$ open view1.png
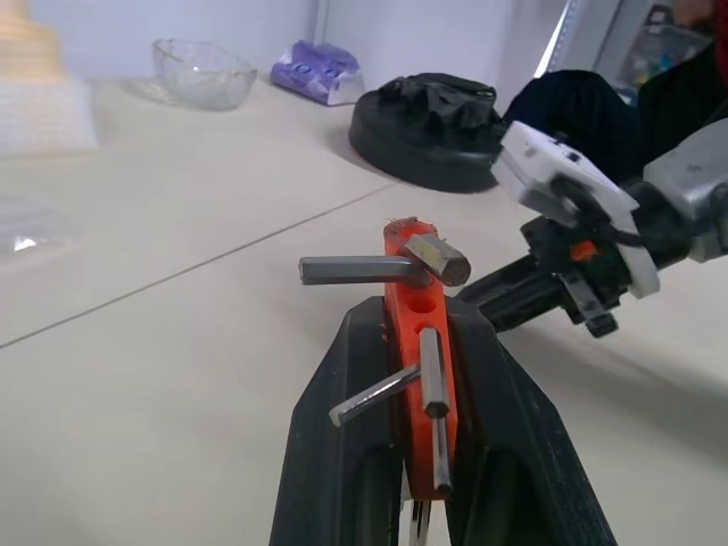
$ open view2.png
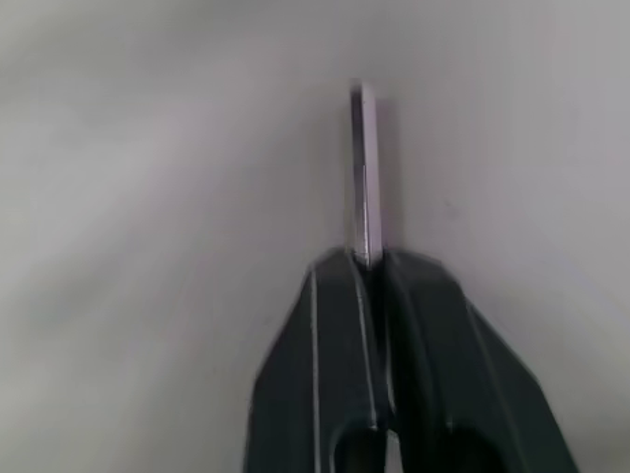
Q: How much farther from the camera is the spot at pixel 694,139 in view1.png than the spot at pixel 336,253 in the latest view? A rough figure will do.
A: 12 cm.
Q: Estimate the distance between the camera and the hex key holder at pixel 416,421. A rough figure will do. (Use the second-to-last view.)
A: 6 cm.
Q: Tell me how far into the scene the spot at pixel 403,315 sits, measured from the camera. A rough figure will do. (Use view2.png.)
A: 7 cm.
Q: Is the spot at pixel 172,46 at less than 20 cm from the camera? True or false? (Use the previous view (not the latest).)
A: False.
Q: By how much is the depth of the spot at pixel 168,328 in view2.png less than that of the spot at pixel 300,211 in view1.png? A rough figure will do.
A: 26 cm.
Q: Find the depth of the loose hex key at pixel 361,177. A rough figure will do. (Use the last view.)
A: 10 cm.
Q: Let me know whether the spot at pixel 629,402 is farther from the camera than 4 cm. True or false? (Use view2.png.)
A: True.
